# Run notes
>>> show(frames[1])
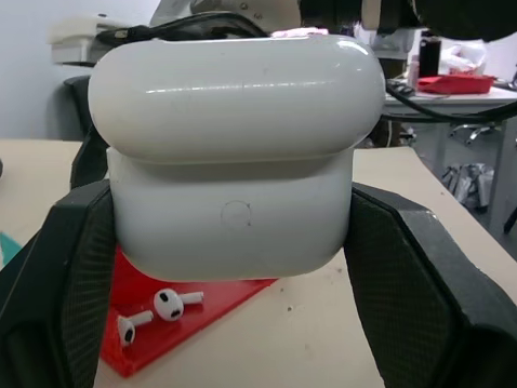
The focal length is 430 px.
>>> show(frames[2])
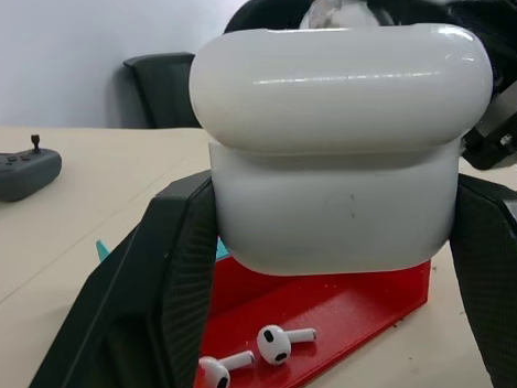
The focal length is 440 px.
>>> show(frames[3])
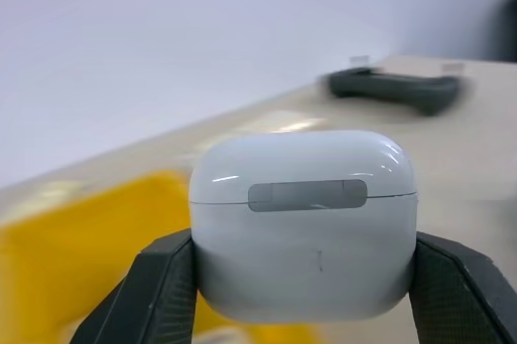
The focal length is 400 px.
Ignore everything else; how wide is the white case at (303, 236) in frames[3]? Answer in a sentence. For the white case at (303, 236) in frames[3], the width is 5 cm.
